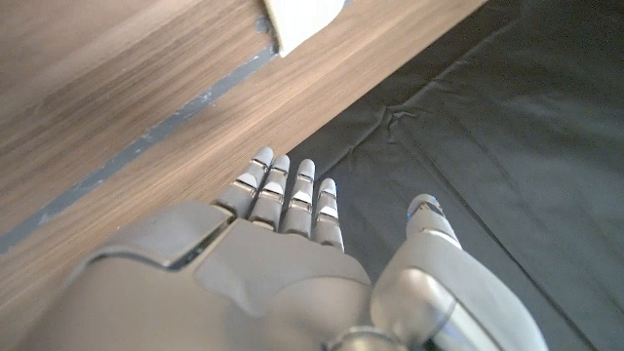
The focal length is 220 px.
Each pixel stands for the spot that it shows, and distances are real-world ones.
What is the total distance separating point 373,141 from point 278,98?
0.830 ft

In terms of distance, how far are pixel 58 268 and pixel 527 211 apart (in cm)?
78.1

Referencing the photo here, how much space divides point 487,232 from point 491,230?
1.1 cm

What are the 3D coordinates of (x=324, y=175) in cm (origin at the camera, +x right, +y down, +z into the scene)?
(1.8, -1.6, 46.6)

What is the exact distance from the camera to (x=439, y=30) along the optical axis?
19.08 inches

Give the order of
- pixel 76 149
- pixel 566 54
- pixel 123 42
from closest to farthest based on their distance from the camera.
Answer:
1. pixel 123 42
2. pixel 76 149
3. pixel 566 54

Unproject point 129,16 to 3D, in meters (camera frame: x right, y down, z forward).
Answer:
(-0.111, -0.092, 0.129)

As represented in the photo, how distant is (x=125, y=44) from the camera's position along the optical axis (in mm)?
138

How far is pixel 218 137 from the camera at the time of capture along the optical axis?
10.93 inches

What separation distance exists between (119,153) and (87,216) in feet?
0.319

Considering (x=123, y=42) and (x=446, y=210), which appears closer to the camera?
(x=123, y=42)

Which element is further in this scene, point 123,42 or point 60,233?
point 60,233

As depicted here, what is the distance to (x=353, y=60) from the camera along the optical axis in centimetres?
34.4

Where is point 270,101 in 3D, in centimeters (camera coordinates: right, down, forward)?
(-6.0, -10.0, 28.8)

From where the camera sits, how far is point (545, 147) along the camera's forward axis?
0.460m

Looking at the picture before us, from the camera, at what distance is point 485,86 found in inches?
19.09

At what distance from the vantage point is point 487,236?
43.8 cm

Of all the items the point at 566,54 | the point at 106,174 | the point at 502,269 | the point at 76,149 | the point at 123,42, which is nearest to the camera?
the point at 123,42

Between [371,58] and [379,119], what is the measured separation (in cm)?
13.0

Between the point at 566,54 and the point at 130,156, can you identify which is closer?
the point at 130,156

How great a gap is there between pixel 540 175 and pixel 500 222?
13.0cm

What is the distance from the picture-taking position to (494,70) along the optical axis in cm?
49.0

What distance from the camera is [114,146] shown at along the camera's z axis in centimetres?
19.1
